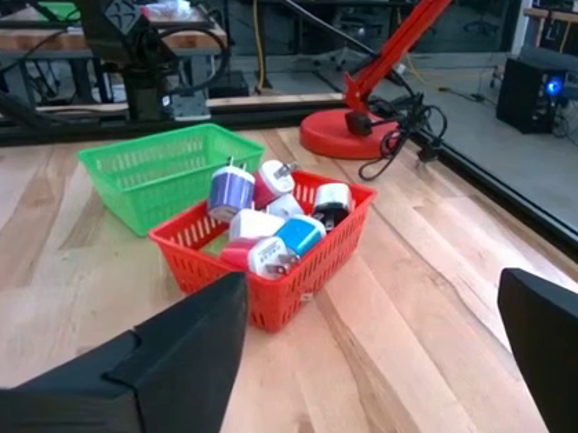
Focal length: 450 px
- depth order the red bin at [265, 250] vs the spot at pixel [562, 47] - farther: spot at pixel [562, 47]
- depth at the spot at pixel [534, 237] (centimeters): 41.5
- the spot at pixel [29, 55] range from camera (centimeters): 151.1
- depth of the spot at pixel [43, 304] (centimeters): 35.3
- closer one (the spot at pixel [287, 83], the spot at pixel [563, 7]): spot at pixel [563, 7]
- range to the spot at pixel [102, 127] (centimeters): 65.0
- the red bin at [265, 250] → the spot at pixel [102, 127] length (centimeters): 45.6
